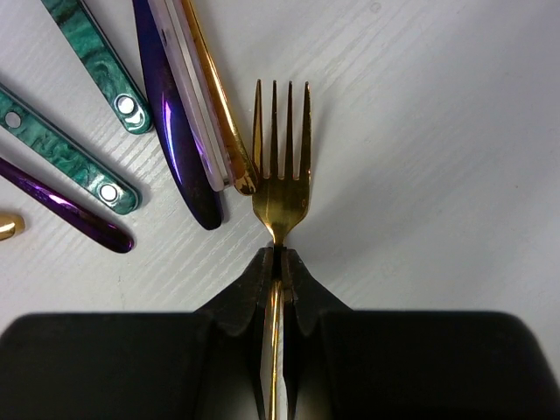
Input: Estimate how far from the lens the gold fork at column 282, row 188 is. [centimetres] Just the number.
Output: 13.8
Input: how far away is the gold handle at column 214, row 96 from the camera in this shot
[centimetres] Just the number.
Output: 12.6
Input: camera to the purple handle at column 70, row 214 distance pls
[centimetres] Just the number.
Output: 14.5
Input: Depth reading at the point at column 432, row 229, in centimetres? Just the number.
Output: 14.3
